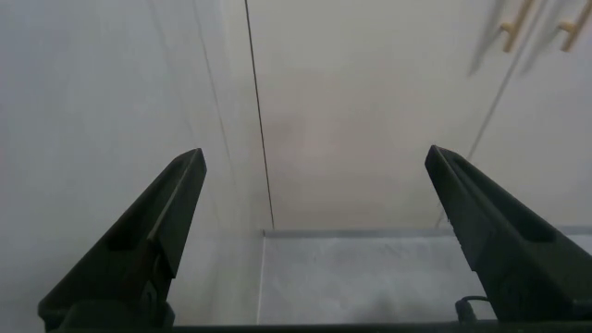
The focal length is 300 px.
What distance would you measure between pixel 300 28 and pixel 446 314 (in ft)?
2.243

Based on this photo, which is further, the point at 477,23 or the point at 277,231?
the point at 277,231

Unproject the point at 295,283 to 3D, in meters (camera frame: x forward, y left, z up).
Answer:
(0.732, 0.000, -0.272)

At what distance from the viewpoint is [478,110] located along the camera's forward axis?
500 mm

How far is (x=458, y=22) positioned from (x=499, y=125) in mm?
210

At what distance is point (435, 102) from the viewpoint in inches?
19.52

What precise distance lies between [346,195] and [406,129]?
0.220 metres

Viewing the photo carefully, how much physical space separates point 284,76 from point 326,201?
0.329 meters

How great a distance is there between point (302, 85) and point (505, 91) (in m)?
0.318

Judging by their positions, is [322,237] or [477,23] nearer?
[477,23]

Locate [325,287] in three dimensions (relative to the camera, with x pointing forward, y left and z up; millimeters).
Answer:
(729, -71, -280)

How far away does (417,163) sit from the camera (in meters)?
0.596

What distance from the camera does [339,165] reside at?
62.3cm

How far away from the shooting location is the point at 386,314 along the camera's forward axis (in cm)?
68.6

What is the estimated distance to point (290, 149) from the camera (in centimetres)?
59.9

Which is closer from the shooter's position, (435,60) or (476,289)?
(435,60)

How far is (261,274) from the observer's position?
2.417 feet

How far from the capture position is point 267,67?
470 mm

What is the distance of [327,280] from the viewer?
0.740 metres

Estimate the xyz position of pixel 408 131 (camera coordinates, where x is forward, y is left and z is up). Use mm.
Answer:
(541, -202, 71)

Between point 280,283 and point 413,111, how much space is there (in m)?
0.493
